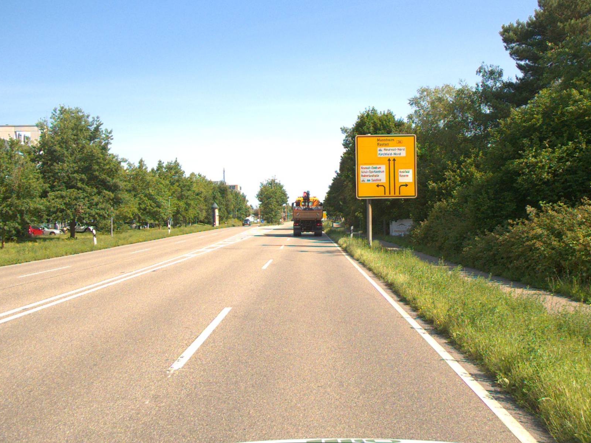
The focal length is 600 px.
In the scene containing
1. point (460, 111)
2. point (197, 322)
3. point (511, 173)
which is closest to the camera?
point (197, 322)

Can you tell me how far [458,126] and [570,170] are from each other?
23.2 metres

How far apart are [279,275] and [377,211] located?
35.4 m

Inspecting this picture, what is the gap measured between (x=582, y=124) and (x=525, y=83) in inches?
605

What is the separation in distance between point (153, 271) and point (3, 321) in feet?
26.8

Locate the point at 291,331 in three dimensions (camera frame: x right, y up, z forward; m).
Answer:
(-0.05, -1.41, 8.06)

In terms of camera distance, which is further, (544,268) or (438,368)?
(544,268)

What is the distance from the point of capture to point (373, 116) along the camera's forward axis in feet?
161

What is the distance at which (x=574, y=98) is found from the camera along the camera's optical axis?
2037cm

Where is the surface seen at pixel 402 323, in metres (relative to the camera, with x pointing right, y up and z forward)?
(1.56, -1.42, 8.64)

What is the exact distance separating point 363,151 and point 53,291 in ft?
69.7

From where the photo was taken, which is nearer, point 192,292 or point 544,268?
point 192,292

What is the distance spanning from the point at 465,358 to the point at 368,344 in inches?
47.3

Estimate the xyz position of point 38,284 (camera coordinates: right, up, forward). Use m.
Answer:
(-6.19, -1.43, 14.66)

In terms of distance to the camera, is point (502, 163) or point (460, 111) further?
point (460, 111)

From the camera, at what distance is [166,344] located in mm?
7297

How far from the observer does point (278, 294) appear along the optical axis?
11.9 m

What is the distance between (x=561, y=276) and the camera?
14.6 m

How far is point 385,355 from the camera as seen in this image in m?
6.58

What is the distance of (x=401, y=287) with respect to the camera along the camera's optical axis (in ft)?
39.7

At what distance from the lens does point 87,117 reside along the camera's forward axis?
6084cm

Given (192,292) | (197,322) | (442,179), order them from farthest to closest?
(442,179) → (192,292) → (197,322)

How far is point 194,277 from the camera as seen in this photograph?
602 inches
